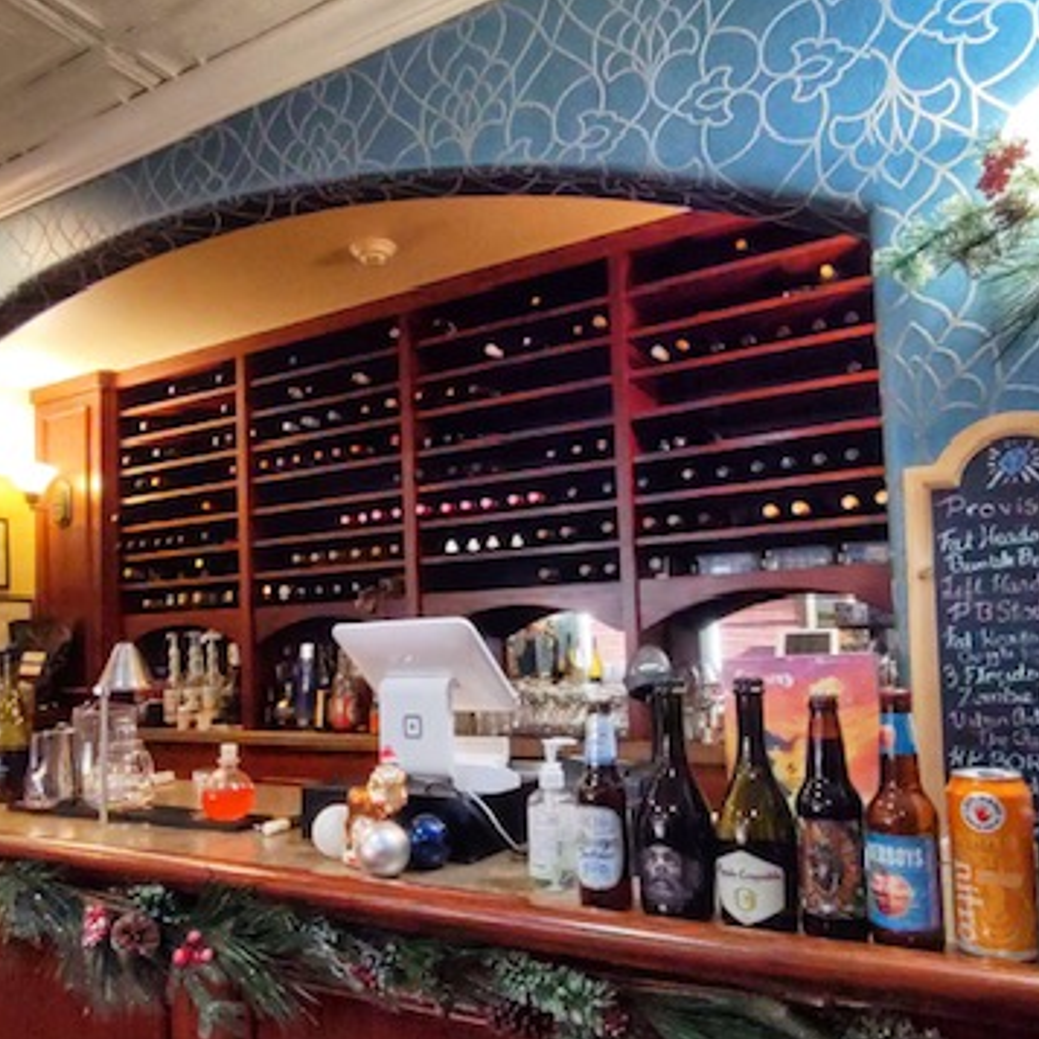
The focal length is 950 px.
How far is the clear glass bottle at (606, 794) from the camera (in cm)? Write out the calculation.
Edge pixels: (604, 705), (602, 909)
Actual span ≈ 24.7 cm
Span in pixels = √((604 − 602)² + (909 − 705)²) = 204 px
Distance from the camera = focal length × actual span / span in pixels = 950 × 24.7 / 204 = 115.0 cm
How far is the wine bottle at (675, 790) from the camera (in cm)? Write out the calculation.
Edge pixels: (674, 683), (672, 917)
Actual span ≈ 27.5 cm
Span in pixels = √((674 − 672)² + (917 − 683)²) = 234 px
Distance from the camera = focal length × actual span / span in pixels = 950 × 27.5 / 234 = 111.6 cm
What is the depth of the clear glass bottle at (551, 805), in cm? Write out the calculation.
Edge pixels: (552, 738), (552, 891)
Actual span ≈ 20.2 cm
Span in pixels = 891 − 738 = 153 px
Distance from the camera = focal length × actual span / span in pixels = 950 × 20.2 / 153 = 125.4 cm
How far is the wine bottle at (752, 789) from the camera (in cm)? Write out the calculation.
Edge pixels: (756, 677), (756, 927)
Actual span ≈ 28.1 cm
Span in pixels = 927 − 677 = 250 px
Distance from the camera = focal length × actual span / span in pixels = 950 × 28.1 / 250 = 106.8 cm
